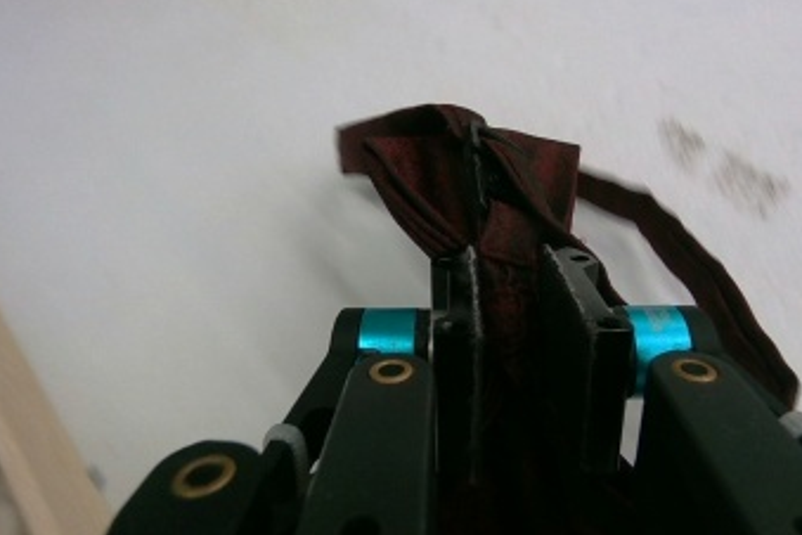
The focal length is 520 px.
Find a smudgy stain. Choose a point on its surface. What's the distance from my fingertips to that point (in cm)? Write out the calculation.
Where the fingertips would meet: pixel (496, 299), depth ≈ 11.2 cm
Smudgy stain: pixel (684, 145), depth ≈ 19.7 cm
Forward = object depth - fingertip depth = 19.7 - 11.2 = 8.5 cm
Right of the fingertips ≈ 7.9 cm
Down from the fingertips ≈ -5.4 cm
Straight-line distance = √(forward² + right² + down²) = √(8.5² + 7.9² + (-5.4)²) = 12.8 cm
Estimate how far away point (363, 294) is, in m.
0.158
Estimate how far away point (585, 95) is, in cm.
21.6
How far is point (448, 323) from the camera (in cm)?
8.0
